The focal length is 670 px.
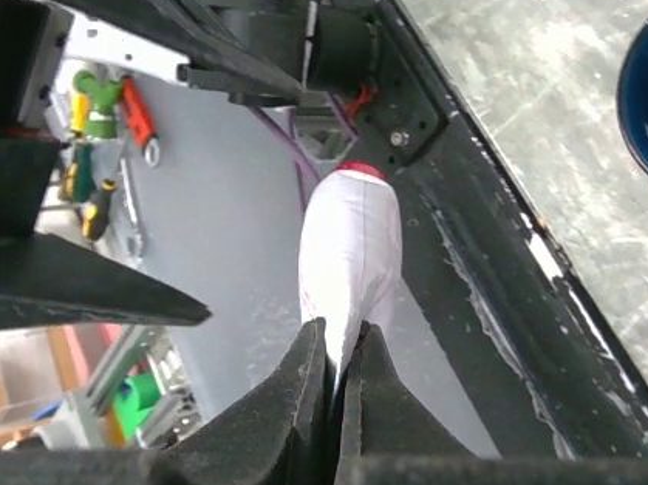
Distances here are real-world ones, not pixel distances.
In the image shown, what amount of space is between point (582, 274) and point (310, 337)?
1.054 ft

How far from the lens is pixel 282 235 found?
636mm

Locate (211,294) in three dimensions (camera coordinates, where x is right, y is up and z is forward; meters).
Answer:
(-0.123, -0.057, 0.748)

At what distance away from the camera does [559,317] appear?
1.384 ft

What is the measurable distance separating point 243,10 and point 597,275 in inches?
10.70

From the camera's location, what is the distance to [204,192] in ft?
2.42

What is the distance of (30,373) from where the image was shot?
2.47 meters

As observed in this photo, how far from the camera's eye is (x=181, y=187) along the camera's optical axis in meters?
0.77

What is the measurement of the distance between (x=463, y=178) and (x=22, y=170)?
30.6 cm

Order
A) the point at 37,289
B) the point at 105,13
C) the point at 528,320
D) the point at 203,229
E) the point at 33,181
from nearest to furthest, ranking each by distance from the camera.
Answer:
the point at 105,13 < the point at 37,289 < the point at 33,181 < the point at 528,320 < the point at 203,229

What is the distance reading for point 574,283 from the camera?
414mm

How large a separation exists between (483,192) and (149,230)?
0.51m

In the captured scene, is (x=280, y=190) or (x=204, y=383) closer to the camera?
(x=280, y=190)

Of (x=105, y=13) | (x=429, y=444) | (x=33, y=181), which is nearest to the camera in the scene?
(x=429, y=444)

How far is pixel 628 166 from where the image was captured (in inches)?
14.85

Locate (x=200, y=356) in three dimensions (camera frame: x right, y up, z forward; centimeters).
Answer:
(-14.1, -13.1, 78.4)

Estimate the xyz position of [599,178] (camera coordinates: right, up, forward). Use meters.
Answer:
(0.165, 0.039, 0.392)

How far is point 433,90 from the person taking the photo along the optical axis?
18.82 inches

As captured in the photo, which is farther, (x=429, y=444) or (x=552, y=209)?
(x=552, y=209)

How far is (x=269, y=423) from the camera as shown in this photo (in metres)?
0.09

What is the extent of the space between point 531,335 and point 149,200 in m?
0.55

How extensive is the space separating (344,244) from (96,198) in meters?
0.81
